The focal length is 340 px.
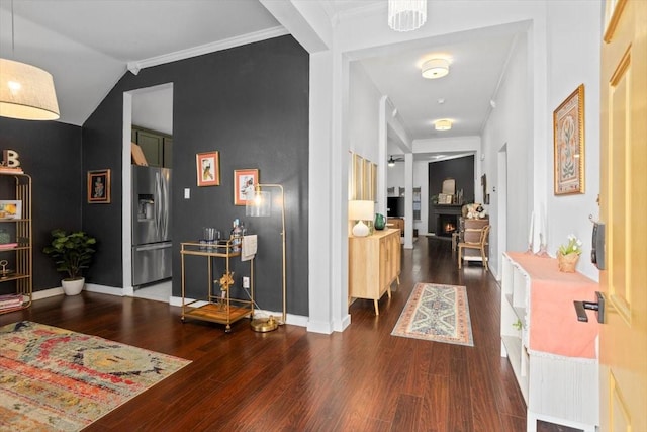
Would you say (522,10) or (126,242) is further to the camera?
(126,242)

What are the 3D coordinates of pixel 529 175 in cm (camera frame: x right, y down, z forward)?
(177, -35, 290)

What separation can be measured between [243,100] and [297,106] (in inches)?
28.8

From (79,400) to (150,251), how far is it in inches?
122

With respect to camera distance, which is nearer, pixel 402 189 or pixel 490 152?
pixel 490 152

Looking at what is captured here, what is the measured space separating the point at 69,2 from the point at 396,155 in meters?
9.56

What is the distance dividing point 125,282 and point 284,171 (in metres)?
3.00

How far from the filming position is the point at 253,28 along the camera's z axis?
361 cm

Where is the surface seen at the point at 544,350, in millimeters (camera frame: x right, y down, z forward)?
(1154, 702, 1760)

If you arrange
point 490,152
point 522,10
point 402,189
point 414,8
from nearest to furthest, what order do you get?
point 414,8
point 522,10
point 490,152
point 402,189

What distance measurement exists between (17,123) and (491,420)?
600 centimetres

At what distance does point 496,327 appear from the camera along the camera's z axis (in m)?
3.47

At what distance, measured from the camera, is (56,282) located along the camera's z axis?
4801 millimetres

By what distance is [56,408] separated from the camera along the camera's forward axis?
2092mm

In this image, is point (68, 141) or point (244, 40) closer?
point (244, 40)

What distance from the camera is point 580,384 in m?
1.72

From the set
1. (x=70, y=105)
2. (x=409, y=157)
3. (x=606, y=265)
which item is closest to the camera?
(x=606, y=265)

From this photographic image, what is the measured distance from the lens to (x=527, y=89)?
3000mm

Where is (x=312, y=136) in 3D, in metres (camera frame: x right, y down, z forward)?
(-0.11, -0.80, 3.37)

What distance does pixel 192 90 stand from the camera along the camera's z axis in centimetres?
415

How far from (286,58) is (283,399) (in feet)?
10.4

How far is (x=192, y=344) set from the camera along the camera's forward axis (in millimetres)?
3059

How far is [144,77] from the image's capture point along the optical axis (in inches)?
178
